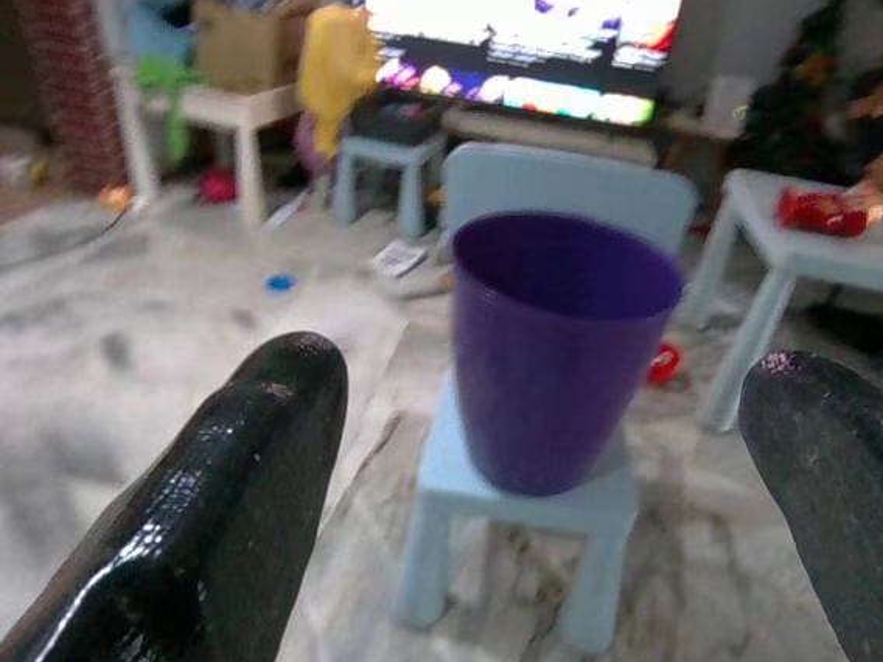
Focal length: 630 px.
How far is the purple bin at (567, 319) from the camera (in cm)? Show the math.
Real span ≈ 37.3 cm
Edge pixels: (567, 216), (567, 490)
Span in the image = 490 − 216 = 274 px
Distance from the camera = focal length × real span / span in the image = 630 × 37.3 / 274 = 85.8 cm
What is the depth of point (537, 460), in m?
0.807
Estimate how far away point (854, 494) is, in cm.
7.4
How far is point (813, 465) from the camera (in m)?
0.084
